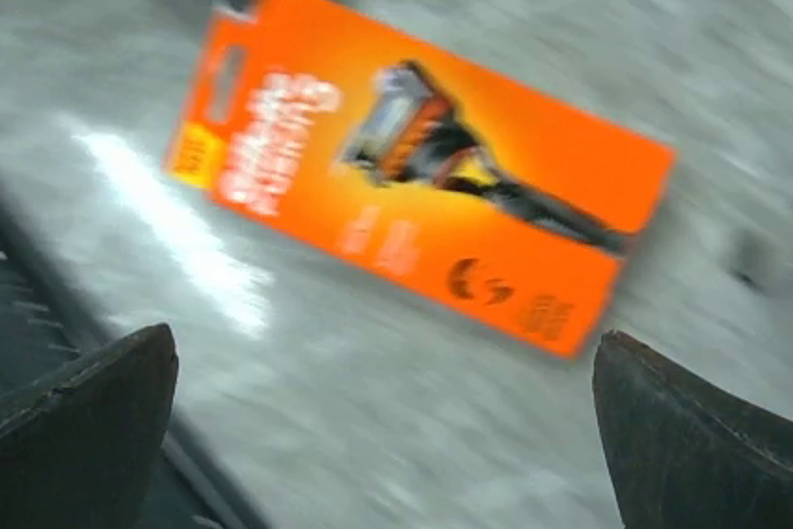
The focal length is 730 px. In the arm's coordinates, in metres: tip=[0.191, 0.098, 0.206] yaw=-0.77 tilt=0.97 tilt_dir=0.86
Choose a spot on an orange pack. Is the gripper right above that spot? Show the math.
Orange pack: pixel (393, 155)
Where the gripper would land: (438, 331)
Error right in the image: about -0.015 m
Error up in the image: about 0.073 m
Image right, in the arm's axes = (cos(yaw), sin(yaw)) = (cos(-0.77), sin(-0.77)) = (0.718, -0.696)
Image up, in the arm's axes = (-sin(yaw), cos(yaw)) = (0.696, 0.718)
Move = error right * image right + error up * image up = -0.015 * (0.718, -0.696) + 0.073 * (0.696, 0.718) = (0.040, 0.063) m
Goal = tip + move = (0.191, 0.098) + (0.040, 0.063) = (0.231, 0.161) m
Length of the move = sqrt(0.040^2 + 0.063^2) = 0.075 m
Lined up (within 0.02 m)? 0.075 >= 0.02, so no
